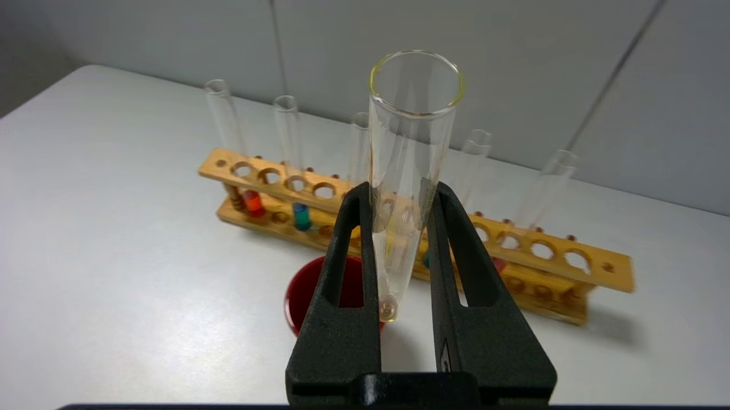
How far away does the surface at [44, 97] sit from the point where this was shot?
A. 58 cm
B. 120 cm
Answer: A.
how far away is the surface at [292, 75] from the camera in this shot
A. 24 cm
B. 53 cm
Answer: B.
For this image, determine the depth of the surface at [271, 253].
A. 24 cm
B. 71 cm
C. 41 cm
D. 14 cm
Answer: C.
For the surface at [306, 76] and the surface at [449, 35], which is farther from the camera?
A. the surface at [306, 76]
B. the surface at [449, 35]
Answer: A.
